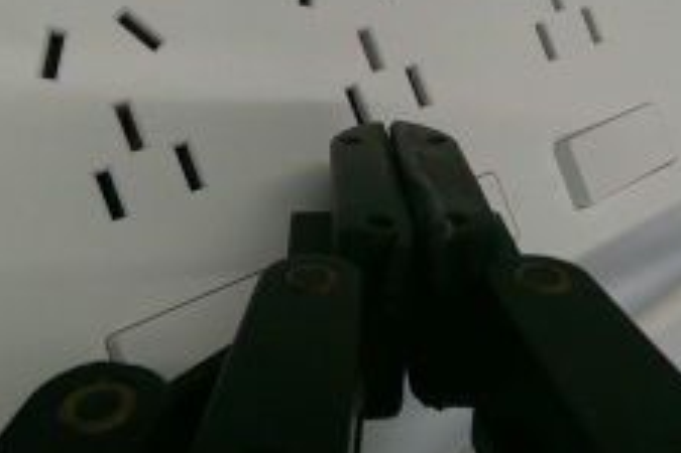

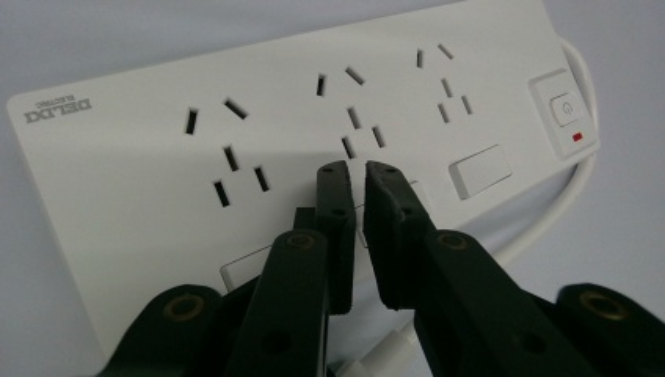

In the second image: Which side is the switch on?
right
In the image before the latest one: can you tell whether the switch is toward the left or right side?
right
